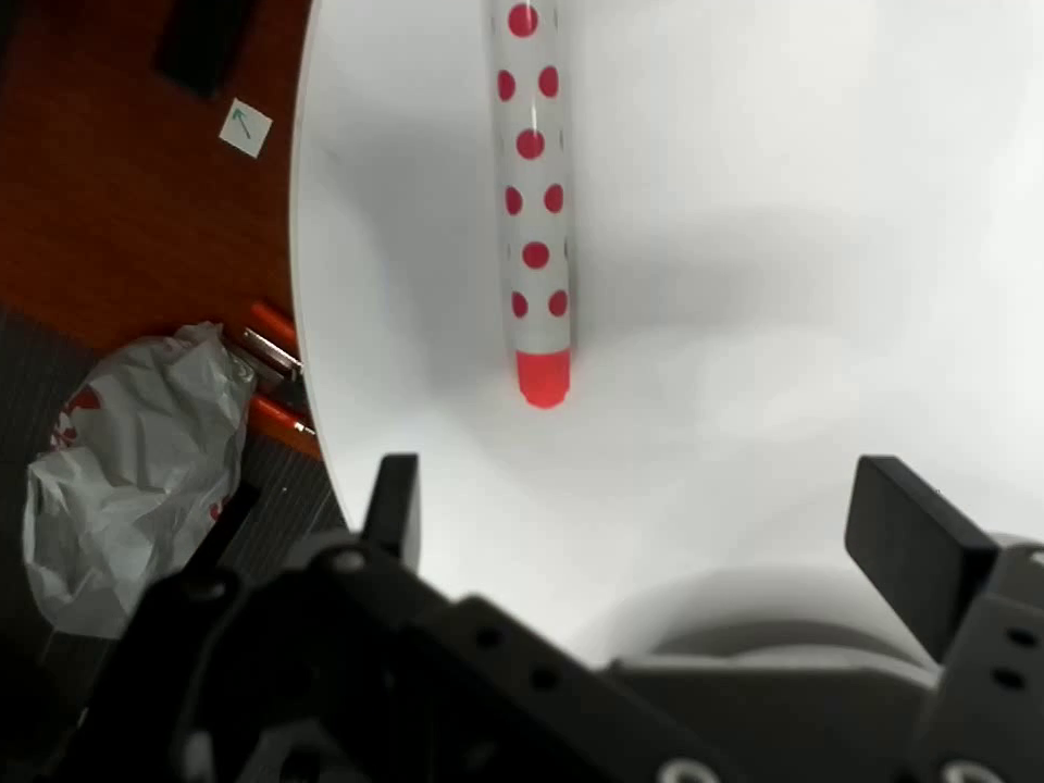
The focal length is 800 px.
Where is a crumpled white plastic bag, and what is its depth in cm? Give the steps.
Location: (145, 480)
Endpoints: (38, 607), (225, 346)
Size in the image = sqrt((225 - 38)^2 + (607 - 346)^2) = 321 px
True size: about 36.9 cm
Distance from the camera = focal length * true size / size in the image = 800 * 36.9 / 321 = 92.0 cm
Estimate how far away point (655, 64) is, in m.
0.215
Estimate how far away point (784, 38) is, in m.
0.210
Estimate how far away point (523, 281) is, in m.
0.234
